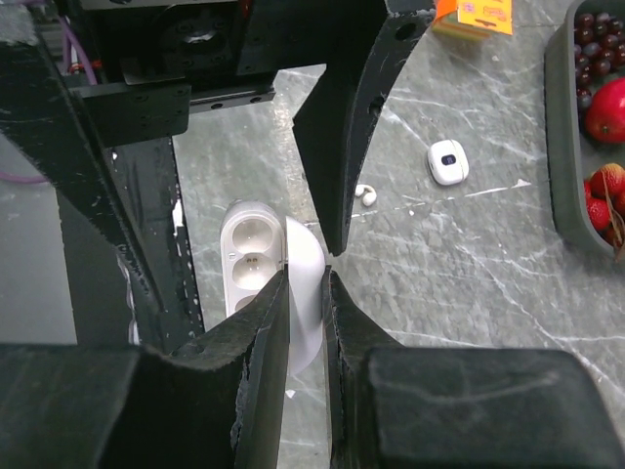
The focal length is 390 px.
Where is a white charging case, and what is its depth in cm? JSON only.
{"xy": [447, 161], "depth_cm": 45.4}
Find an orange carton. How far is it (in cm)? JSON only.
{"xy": [474, 20], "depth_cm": 43.6}
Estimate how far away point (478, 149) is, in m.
0.491
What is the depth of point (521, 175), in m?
0.497
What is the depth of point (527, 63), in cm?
52.9
